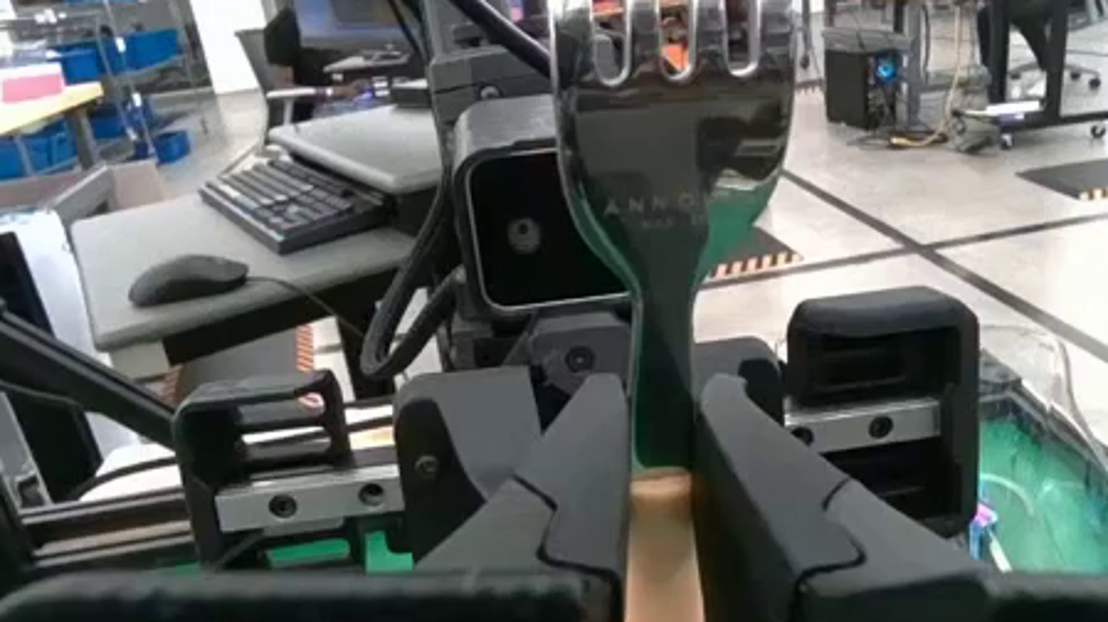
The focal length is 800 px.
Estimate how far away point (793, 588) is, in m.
0.06
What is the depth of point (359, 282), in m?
0.89
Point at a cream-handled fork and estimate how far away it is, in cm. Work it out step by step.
Position in the image: (672, 129)
Endpoints: (560, 152), (789, 133)
Span in pixels = sqrt((789 - 560)^2 + (152 - 133)^2) = 230 px
True span ≈ 2.7 cm
Distance from the camera = focal length * true span / span in pixels = 800 * 2.7 / 230 = 9.4 cm
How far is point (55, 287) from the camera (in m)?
1.24
